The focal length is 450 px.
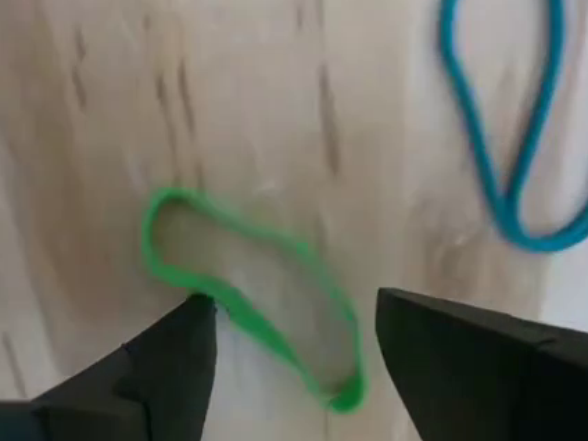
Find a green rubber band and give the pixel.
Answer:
[250, 294]

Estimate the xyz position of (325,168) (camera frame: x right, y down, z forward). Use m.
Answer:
(0.007, -0.012, 0.104)

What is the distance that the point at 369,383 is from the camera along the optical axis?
4.96 inches

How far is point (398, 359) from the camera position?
92 millimetres

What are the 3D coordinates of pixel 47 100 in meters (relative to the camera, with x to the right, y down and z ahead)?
(-0.047, -0.023, 0.083)

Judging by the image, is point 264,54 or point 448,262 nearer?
point 264,54

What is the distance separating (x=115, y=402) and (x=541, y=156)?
0.115 m

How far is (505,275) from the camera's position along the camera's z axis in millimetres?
129

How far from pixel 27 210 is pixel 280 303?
60 mm

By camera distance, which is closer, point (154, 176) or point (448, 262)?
point (154, 176)

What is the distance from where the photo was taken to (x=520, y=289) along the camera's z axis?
132 millimetres

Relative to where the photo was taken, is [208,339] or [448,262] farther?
[448,262]

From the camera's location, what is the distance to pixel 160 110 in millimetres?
89

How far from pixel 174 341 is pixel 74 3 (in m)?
0.064

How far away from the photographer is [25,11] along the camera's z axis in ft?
0.254

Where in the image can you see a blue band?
(541, 104)

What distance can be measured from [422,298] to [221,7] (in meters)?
0.072

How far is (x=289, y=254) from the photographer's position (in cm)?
10.7

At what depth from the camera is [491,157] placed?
11.6 cm
